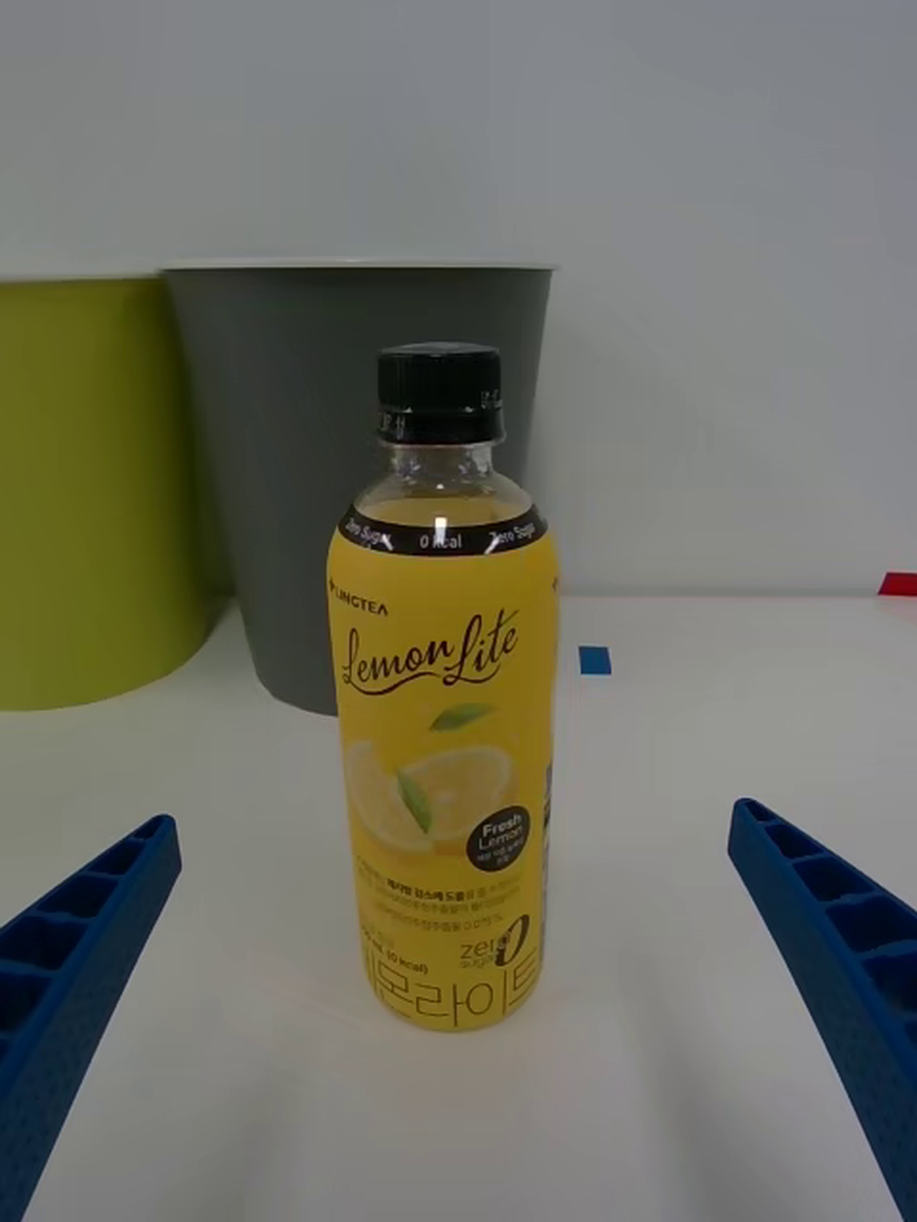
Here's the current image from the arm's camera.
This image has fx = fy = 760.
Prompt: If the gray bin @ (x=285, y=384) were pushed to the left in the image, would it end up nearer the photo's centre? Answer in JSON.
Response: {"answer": "no"}

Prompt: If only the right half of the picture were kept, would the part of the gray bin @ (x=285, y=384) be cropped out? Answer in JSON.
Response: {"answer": "yes"}

